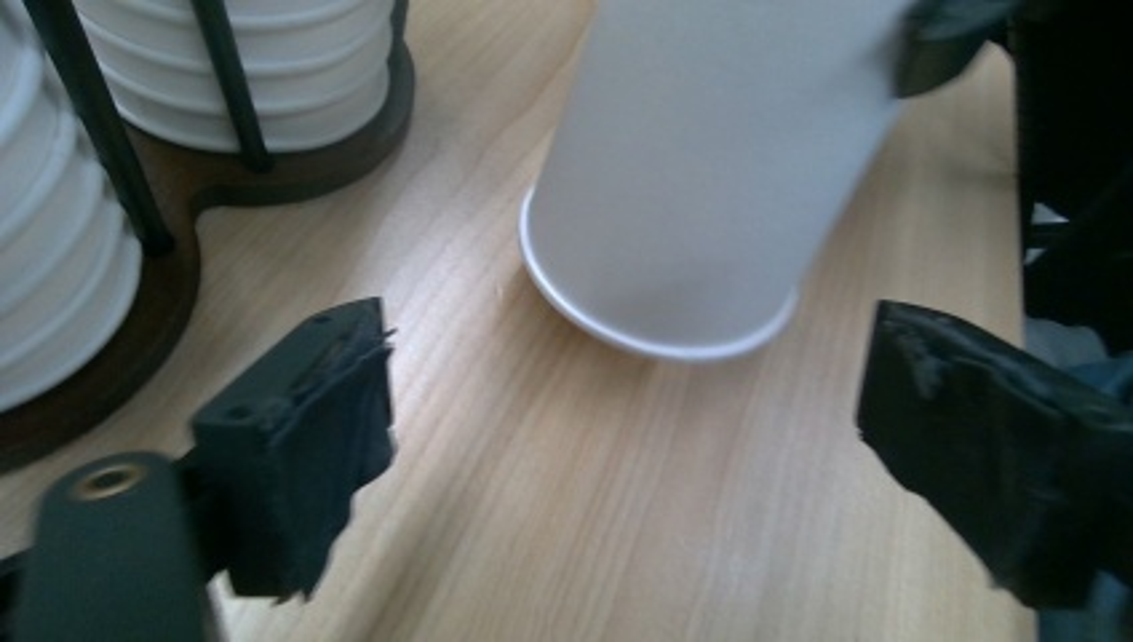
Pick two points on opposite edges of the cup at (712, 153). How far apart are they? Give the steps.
True span ≈ 6.7 cm
Opposite edges: (571, 98), (842, 203)
Span in pixels = √((842 − 571)² + (203 − 98)²) = 291 px
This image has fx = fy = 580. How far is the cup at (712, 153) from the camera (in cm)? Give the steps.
Depth = focal length × true span ÷ span in pixels = 580 × 6.7 ÷ 291 = 13.4 cm
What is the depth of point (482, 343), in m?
0.18
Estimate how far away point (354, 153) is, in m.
0.18
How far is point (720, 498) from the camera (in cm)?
17.8
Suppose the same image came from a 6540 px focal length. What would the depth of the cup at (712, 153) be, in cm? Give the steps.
Depth = focal length × true span ÷ span in pixels = 6540 × 6.7 ÷ 291 = 150.6 cm
